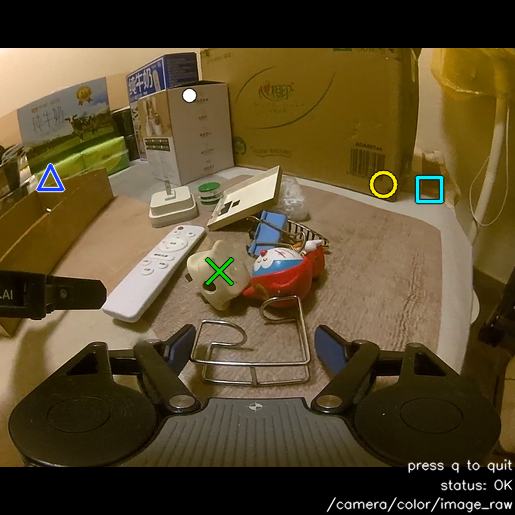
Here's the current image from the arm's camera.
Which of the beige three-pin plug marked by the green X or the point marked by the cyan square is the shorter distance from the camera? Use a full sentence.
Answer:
Of the point marked by the cyan square and the beige three-pin plug marked by the green X, the one nearer the lens is the beige three-pin plug marked by the green X.
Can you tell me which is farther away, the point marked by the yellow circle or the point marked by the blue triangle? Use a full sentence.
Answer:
Between the point marked by the blue triangle and the point marked by the yellow circle, the one that lies farther from the camera is the point marked by the blue triangle.
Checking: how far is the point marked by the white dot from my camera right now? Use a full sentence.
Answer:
The z-distance from the camera to the point marked by the white dot is 35.3 cm.
